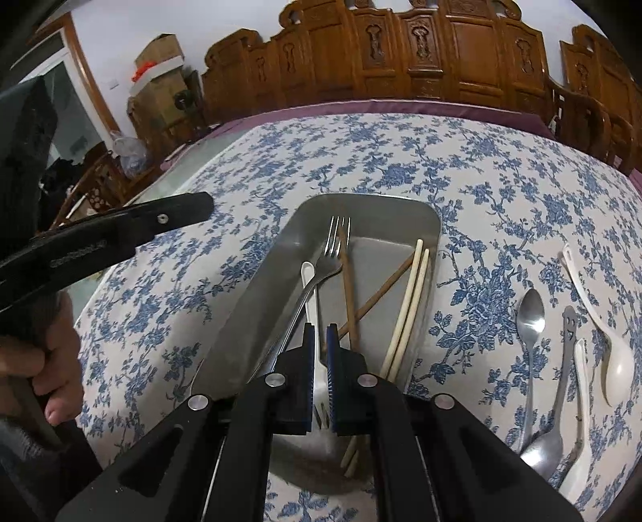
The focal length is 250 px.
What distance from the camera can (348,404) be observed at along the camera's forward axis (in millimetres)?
73

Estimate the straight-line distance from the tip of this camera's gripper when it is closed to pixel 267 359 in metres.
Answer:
0.084

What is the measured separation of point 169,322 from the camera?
24.8 cm

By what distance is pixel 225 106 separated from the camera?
4.505ft

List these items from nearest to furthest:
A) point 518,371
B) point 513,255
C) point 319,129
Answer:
point 518,371, point 513,255, point 319,129

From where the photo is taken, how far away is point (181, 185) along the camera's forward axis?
1.701ft

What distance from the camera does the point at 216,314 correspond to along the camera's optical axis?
0.777 feet

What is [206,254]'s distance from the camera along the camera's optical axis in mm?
304

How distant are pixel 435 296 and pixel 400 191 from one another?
0.151 metres

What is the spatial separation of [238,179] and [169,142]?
1.450 meters

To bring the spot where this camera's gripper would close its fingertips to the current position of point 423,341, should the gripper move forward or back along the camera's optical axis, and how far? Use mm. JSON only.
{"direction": "forward", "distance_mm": 39}

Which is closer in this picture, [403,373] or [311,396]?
[311,396]

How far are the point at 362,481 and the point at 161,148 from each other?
6.268ft

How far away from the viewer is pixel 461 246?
208 millimetres

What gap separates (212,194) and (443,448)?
47.6cm

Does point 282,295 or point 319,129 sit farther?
point 319,129

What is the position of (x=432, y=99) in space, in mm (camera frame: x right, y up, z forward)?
(502, 764, 820)

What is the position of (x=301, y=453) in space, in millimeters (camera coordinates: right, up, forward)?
(-12, -127, 137)

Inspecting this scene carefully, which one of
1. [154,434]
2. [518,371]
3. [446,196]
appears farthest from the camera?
[446,196]

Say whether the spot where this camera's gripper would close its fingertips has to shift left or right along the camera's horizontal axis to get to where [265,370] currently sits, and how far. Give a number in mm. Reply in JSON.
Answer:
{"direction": "left", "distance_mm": 44}

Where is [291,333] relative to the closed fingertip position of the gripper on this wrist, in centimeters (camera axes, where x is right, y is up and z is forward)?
(-2.4, -1.5, 7.2)

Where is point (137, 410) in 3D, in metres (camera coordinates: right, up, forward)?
(-0.199, -0.152, 0.181)

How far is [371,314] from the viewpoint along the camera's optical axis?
19.2cm

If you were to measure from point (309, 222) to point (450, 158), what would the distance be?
0.820 feet

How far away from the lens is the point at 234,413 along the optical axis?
62mm

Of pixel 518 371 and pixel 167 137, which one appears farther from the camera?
pixel 167 137

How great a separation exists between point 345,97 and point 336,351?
129.3cm
